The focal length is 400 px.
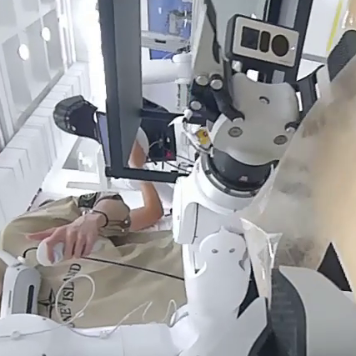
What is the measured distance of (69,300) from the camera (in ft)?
3.38

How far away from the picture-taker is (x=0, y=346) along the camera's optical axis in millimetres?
592

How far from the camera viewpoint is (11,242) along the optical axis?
3.804ft

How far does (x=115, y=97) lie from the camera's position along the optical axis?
850 mm

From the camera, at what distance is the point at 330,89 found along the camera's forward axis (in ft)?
1.02

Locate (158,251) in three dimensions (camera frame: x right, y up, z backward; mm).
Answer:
(-59, -199, -1086)

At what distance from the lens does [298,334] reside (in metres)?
0.09

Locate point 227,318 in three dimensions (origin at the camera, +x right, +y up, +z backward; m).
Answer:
(0.056, -0.185, -0.510)

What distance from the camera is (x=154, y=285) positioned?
1.02 metres

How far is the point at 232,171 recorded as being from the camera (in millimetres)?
380

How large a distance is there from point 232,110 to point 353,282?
156 millimetres

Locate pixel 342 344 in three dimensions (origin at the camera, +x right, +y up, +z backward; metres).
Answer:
(0.036, -0.038, -0.083)

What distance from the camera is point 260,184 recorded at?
15.32 inches
